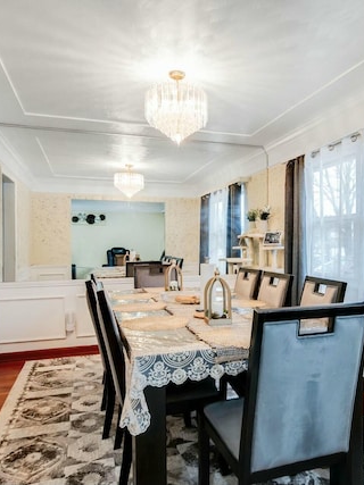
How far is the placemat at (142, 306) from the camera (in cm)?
256.2
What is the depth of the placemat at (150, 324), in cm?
202.3
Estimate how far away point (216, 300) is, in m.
2.053
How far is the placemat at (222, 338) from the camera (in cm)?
171.9
